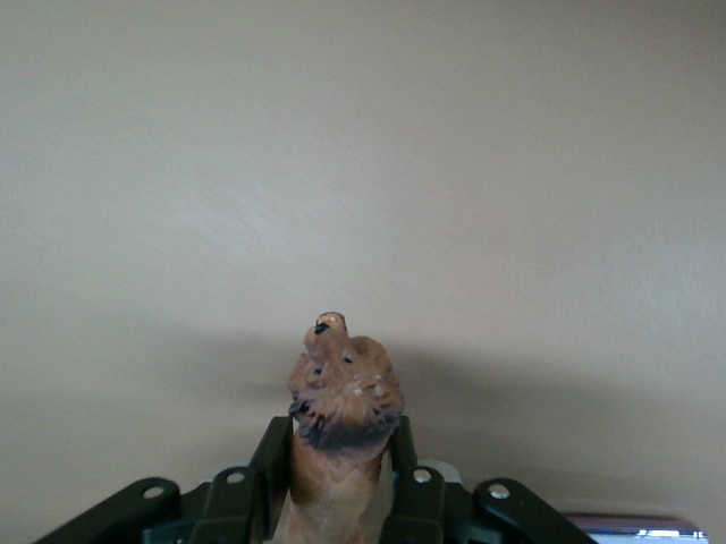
Need depth of the lion statue from the camera. A rough figure will do. Write skip for anything that's not in the picture.

About 120 millimetres.

How much distance lies between the spot at column 658, row 249 and the spot at column 378, row 477, point to point? A rough figure will do.

About 204 millimetres.

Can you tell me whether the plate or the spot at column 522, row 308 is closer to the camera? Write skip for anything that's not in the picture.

skip

Let me know the depth of the spot at column 388, row 169. A rough figure will do.

About 233 millimetres.

